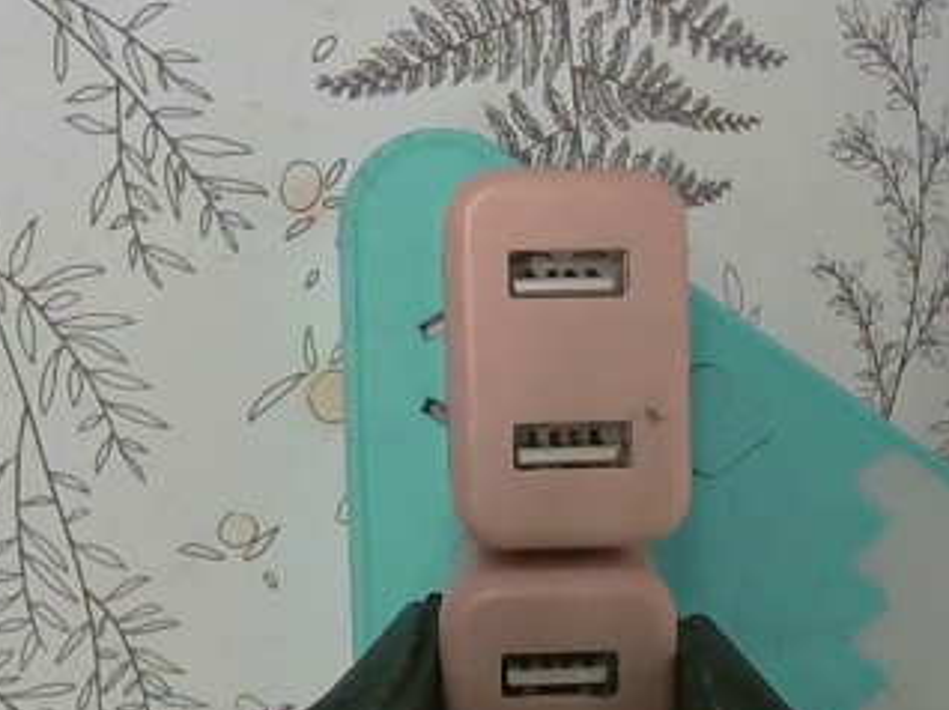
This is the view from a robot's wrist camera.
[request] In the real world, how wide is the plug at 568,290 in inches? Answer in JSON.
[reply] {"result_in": 1.0}
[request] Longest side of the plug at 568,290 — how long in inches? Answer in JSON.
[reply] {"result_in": 1.5}
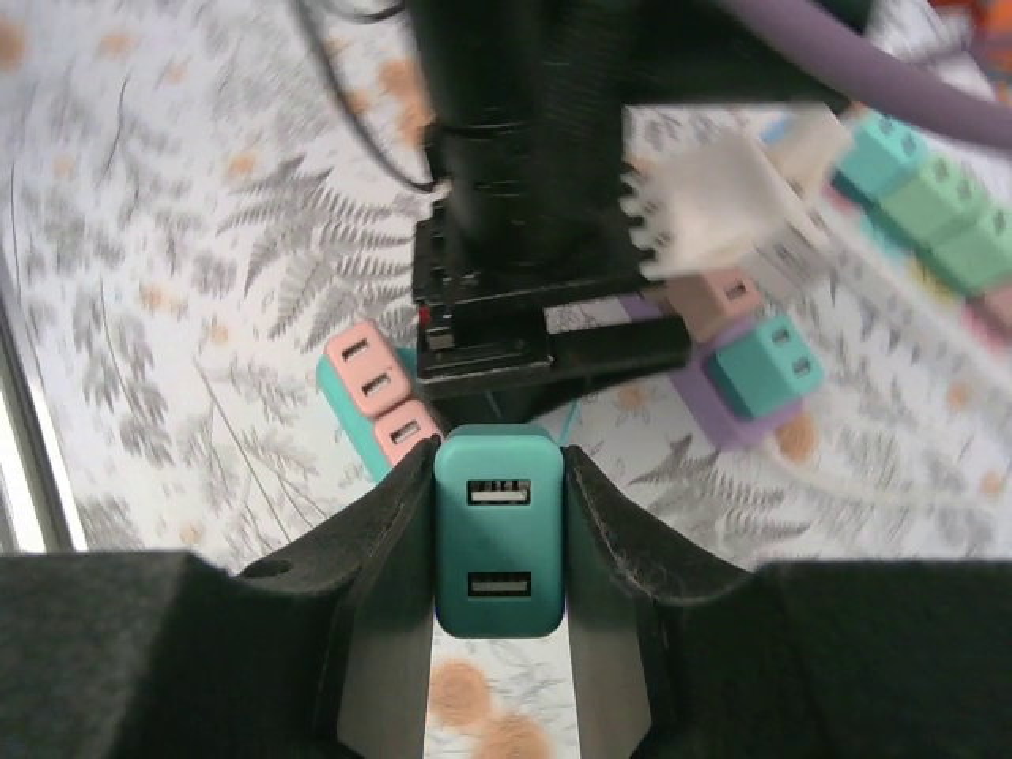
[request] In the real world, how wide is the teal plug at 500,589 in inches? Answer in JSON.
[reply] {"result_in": 1.0}
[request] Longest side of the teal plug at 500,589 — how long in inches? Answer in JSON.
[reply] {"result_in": 1.6}
